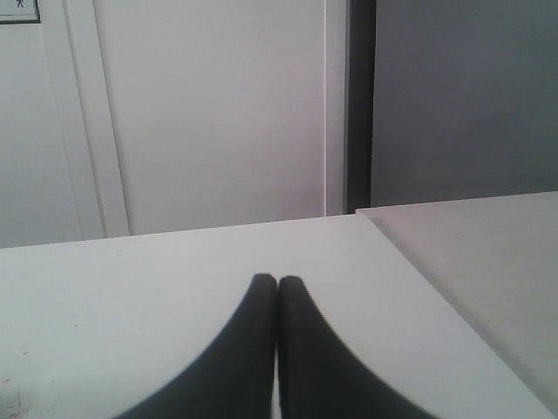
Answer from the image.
Operator: How far is point <148, 170> from where the picture was taken?
Robot: Relative to the camera, point <148, 170> sits at a depth of 1.041 m.
Operator: From where the camera stands, is point <421, 100> or point <301, 364> closer?
Robot: Of the two, point <421, 100> and point <301, 364>, the one nearest the camera is point <301, 364>.
Operator: Calculate the distance from point <421, 100> to point <240, 294>.
Robot: A string stretched from point <421, 100> to point <240, 294> would measure 0.705 m.
Operator: Need the camera-distance difference: point <288, 150> minus point <240, 294>.
Robot: Along the optical axis, point <288, 150> is offset behind point <240, 294> by 0.530 m.
Operator: Can you tell if point <103, 195> is more than 0.7 m away from the camera? (Y/N)
Robot: Y
Operator: What's the depth of point <357, 323> in this frame?
Robot: Point <357, 323> has a depth from the camera of 0.498 m.
Operator: Estimate the distance that separates point <288, 150> and point <103, 195>.
Robot: The distance from point <288, 150> to point <103, 195> is 0.463 m.
